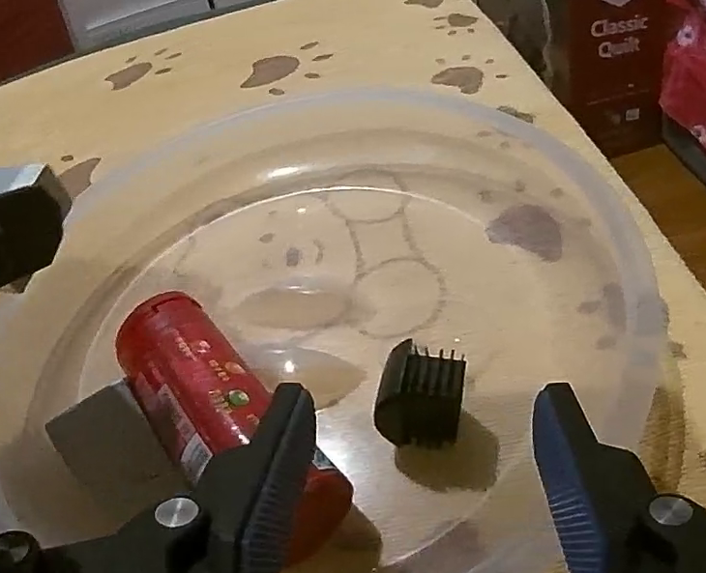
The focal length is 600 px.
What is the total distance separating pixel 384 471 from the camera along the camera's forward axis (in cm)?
16.5

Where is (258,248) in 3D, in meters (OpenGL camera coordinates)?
(-0.039, 0.015, -0.243)

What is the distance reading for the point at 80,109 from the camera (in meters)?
0.389

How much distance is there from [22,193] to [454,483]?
13.0 centimetres

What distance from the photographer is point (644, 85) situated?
4.067ft

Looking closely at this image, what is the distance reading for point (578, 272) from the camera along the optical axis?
0.201 m

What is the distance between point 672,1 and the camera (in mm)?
1104

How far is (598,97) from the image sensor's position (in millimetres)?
1248

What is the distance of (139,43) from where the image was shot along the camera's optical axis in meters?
0.461

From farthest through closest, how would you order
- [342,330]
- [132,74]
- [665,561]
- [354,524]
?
[132,74] → [342,330] → [354,524] → [665,561]

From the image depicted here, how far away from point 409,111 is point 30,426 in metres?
0.205

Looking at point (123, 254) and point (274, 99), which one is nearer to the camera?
point (123, 254)

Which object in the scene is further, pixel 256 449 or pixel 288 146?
pixel 288 146

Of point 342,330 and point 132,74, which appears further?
point 132,74

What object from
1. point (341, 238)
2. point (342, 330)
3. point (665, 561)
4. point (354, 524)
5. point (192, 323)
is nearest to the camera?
point (665, 561)

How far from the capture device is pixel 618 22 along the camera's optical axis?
113.2cm

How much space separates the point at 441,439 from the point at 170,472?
0.261ft

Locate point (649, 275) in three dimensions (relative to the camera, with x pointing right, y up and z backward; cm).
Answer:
(8.2, 0.2, -15.2)

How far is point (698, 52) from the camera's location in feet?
3.557

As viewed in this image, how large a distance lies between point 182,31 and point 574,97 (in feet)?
3.416

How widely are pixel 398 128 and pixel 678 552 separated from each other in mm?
231

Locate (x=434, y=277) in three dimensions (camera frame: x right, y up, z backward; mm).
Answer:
(29, 3, -214)

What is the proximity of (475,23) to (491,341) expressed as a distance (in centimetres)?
26.5
